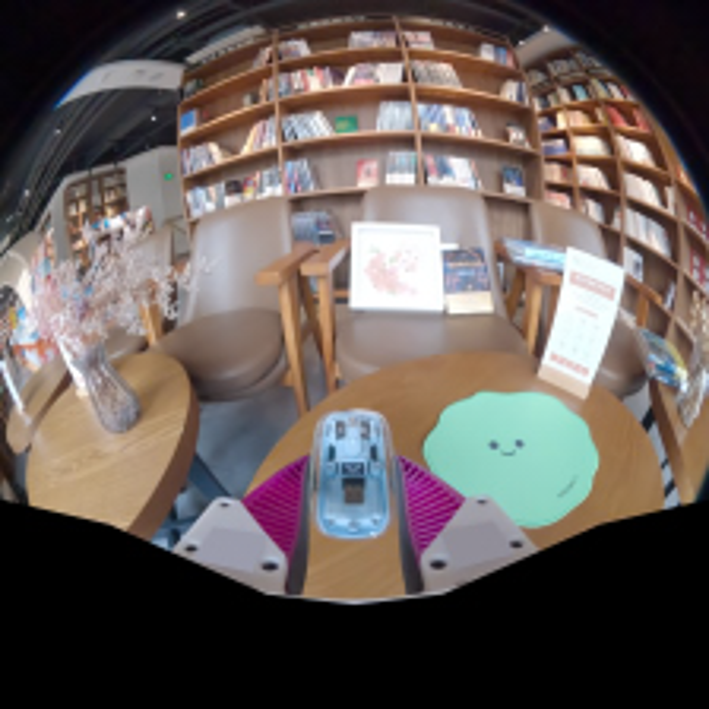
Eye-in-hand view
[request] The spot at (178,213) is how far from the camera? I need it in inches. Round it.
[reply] About 172 in.
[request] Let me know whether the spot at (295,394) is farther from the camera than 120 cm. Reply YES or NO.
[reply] NO
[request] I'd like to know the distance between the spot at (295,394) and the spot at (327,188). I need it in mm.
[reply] Close to 1615 mm.
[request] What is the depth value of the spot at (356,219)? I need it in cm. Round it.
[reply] Depth: 189 cm.
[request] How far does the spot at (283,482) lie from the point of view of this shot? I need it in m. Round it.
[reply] Around 0.12 m.
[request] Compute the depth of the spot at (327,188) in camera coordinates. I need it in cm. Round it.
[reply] It's about 176 cm away.
